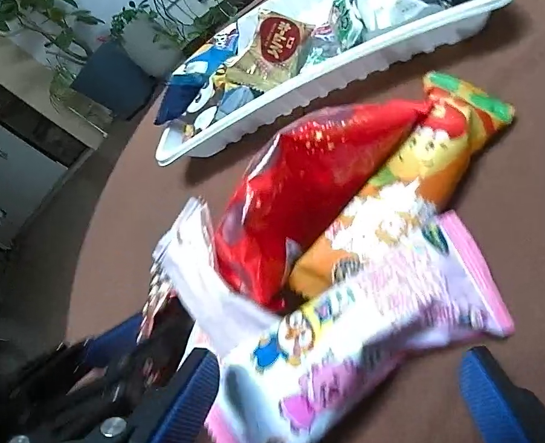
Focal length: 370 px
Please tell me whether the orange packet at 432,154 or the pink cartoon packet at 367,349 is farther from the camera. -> The orange packet.
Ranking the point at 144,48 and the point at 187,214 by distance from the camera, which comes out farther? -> The point at 144,48.
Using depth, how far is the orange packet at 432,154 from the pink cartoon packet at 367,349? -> About 0.078 m.
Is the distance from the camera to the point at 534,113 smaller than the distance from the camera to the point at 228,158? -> Yes.
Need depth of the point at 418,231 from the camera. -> About 0.123 m.
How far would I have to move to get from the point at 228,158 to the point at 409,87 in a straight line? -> About 0.142 m.
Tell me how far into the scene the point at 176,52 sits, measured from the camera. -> About 2.226 m.
